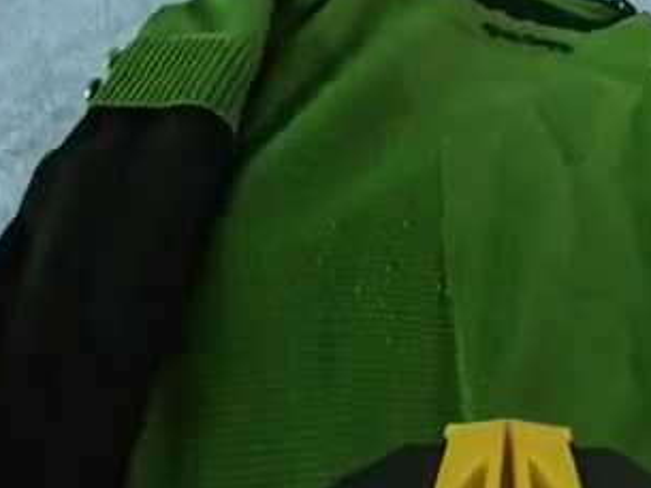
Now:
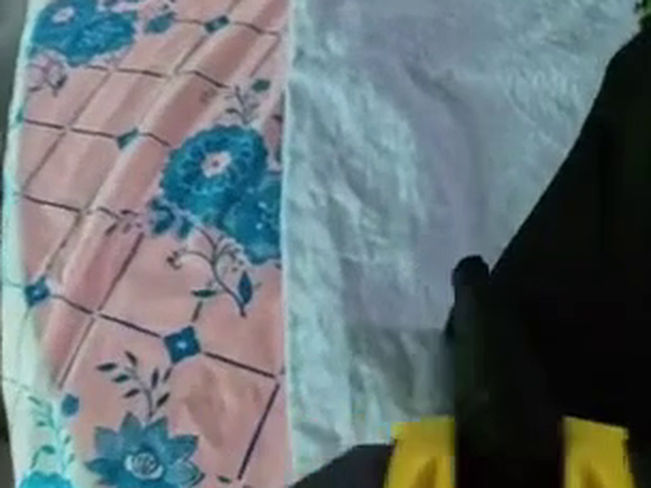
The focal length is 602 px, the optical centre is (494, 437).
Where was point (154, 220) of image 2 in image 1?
out of view
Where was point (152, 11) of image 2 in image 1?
out of view
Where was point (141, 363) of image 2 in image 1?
out of view
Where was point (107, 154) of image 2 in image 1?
out of view
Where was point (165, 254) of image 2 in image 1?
out of view
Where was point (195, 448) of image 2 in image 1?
out of view
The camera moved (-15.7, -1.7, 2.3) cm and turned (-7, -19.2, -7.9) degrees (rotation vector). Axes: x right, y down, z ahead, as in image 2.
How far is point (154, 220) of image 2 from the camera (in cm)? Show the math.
Match in image 1: out of view, so can't triangulate
Estimated depth ≈ 19.9 cm
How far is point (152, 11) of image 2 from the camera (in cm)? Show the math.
Match in image 1: out of view, so can't triangulate
Estimated depth ≈ 22.6 cm
